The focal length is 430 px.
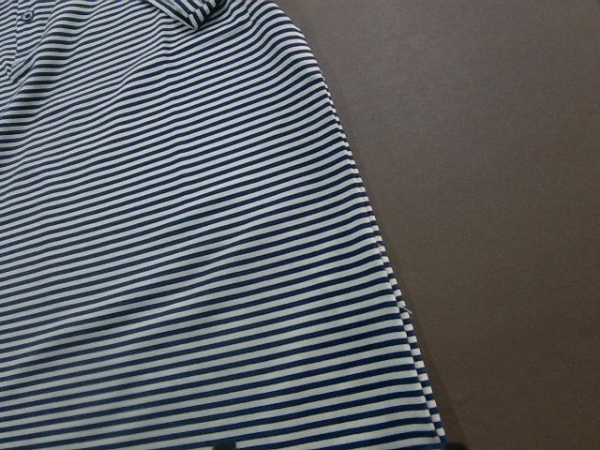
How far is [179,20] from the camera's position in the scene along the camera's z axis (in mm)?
327

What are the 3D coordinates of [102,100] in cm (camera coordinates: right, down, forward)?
(-15.0, -9.3, 32.8)

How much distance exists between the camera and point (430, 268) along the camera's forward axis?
0.235 metres

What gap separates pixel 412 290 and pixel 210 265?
0.392 feet

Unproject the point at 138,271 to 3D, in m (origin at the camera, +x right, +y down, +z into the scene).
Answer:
(-0.104, 0.031, 0.277)

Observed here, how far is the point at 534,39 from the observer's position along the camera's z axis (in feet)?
0.839

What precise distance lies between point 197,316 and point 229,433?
0.218 ft

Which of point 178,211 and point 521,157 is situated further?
point 178,211

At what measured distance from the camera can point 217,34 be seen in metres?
0.319

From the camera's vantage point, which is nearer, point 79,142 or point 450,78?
point 450,78

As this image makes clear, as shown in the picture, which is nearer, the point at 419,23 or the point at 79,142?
the point at 419,23

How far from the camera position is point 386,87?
0.893 ft

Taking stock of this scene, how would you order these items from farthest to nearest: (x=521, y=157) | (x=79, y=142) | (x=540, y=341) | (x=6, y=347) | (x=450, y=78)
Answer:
(x=79, y=142)
(x=6, y=347)
(x=450, y=78)
(x=521, y=157)
(x=540, y=341)

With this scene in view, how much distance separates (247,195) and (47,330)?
158 millimetres

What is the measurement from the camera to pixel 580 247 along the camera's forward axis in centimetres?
21.8

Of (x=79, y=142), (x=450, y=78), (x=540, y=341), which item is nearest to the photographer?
(x=540, y=341)

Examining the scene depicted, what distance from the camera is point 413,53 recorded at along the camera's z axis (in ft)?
0.898

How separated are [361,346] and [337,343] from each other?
0.013 m

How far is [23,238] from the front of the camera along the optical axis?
0.308m

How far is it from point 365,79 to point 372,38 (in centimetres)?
3.0

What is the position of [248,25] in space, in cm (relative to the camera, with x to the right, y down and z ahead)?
(-3.8, -14.2, 31.2)

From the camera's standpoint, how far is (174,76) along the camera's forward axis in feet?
1.038

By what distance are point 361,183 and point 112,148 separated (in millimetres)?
182
